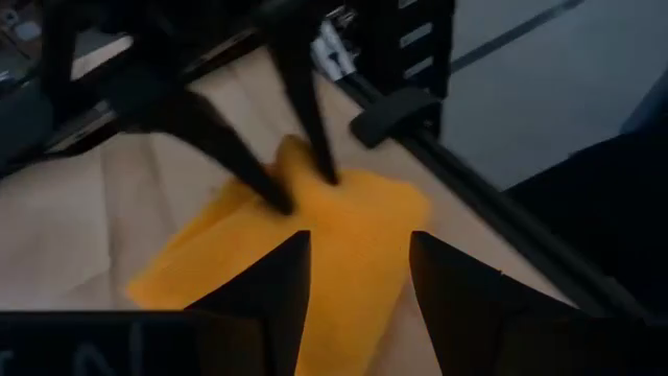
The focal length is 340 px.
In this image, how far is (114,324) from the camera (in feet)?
0.11

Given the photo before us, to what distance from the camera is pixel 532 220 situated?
0.17 meters

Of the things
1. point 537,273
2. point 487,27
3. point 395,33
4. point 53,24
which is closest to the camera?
point 53,24

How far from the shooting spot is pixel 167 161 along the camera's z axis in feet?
0.86

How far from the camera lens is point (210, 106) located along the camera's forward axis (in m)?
0.16

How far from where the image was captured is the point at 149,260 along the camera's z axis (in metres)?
0.21

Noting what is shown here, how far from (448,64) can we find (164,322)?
49.6 cm

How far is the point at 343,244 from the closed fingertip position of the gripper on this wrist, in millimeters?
41

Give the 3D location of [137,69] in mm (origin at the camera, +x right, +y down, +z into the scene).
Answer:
(-76, -47, 128)

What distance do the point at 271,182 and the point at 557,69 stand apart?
1554 mm

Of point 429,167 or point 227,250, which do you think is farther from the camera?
point 429,167

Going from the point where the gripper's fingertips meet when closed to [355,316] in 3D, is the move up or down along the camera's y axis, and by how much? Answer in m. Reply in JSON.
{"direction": "down", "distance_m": 0.033}

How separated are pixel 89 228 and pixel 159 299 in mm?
139

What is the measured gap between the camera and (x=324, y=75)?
283 millimetres

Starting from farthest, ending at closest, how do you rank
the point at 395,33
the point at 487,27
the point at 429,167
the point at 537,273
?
the point at 487,27
the point at 395,33
the point at 429,167
the point at 537,273

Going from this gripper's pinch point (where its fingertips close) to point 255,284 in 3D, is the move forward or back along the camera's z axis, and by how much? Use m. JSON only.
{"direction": "back", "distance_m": 0.042}

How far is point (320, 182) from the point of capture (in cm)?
16.6

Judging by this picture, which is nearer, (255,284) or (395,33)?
(255,284)

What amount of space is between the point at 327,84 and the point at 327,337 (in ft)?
0.66

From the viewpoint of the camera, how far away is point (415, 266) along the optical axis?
0.323 feet

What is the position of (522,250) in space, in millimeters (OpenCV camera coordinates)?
(89, 28, 161)

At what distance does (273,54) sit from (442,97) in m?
0.42

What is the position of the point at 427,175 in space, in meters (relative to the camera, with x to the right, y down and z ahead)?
(0.054, -0.009, 0.199)

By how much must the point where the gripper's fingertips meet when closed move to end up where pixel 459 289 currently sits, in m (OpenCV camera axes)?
(0.017, 0.003, -0.036)

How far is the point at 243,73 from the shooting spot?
0.31m

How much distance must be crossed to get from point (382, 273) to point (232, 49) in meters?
0.28

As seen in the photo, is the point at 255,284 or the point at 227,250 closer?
the point at 255,284
